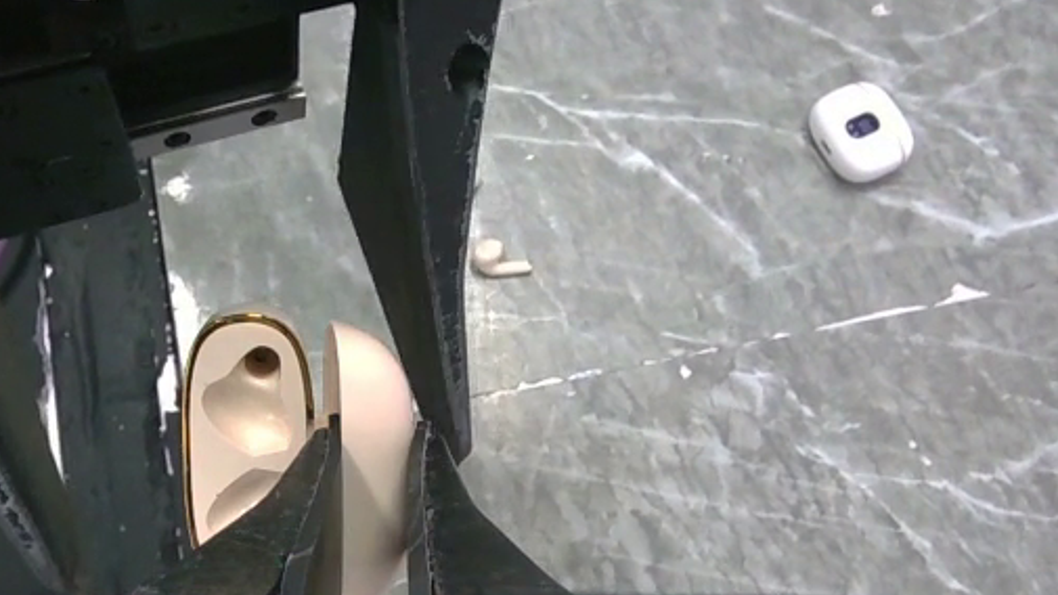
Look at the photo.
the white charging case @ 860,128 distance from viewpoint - 44 centimeters
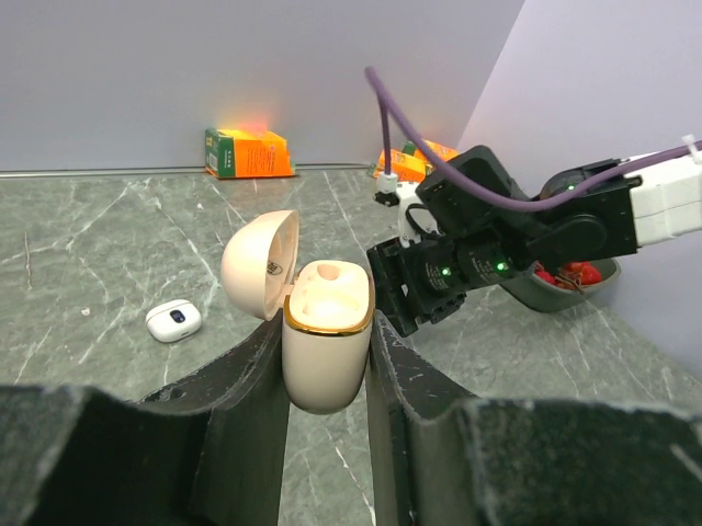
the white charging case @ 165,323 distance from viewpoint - 45 centimeters
